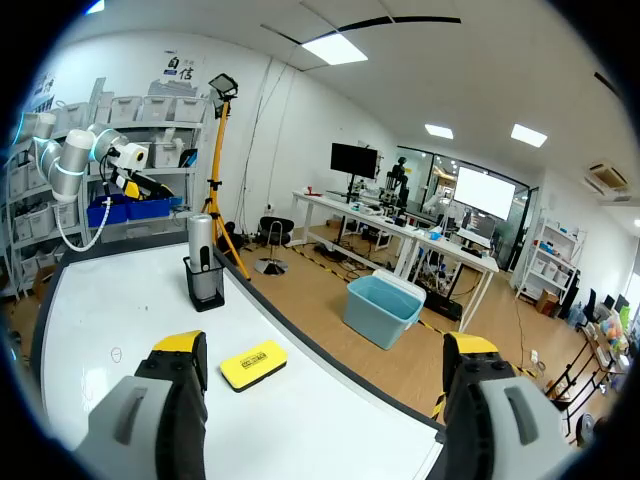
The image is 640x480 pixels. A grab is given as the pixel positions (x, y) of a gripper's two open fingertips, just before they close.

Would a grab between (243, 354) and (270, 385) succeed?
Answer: Yes

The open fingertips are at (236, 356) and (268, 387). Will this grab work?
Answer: Yes

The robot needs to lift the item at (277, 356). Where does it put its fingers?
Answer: [[247, 349], [274, 387]]

